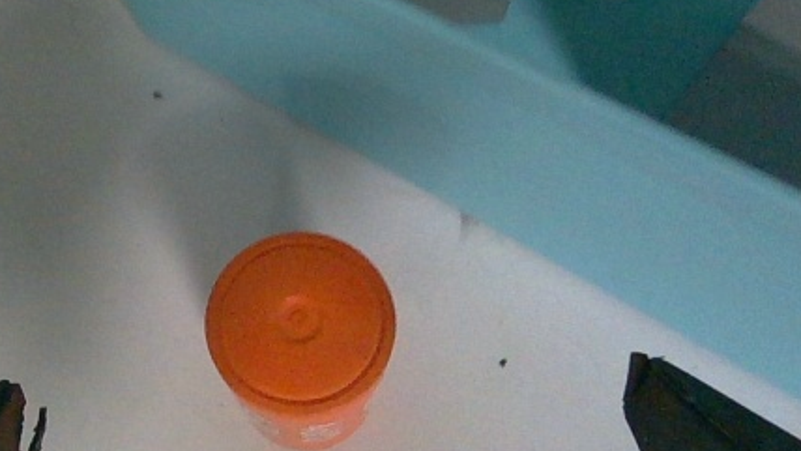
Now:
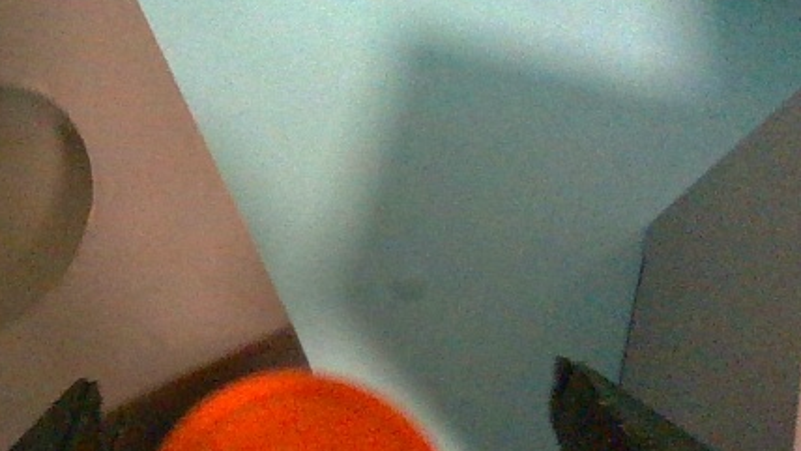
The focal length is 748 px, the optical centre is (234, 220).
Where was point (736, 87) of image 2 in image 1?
out of view
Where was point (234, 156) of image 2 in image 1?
out of view
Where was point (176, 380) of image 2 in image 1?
out of view
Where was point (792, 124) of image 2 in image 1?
out of view
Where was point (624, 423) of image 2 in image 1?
on the gripper
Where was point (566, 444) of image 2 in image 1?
on the gripper
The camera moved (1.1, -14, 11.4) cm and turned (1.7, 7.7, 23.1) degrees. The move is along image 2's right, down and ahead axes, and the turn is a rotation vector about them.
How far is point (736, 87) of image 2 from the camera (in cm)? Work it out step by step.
In image 1: out of view, so can't triangulate
Depth by eye ≈ 20.7 cm
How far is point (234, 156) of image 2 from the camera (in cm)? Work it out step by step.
In image 1: out of view, so can't triangulate
Depth by eye ≈ 22.3 cm
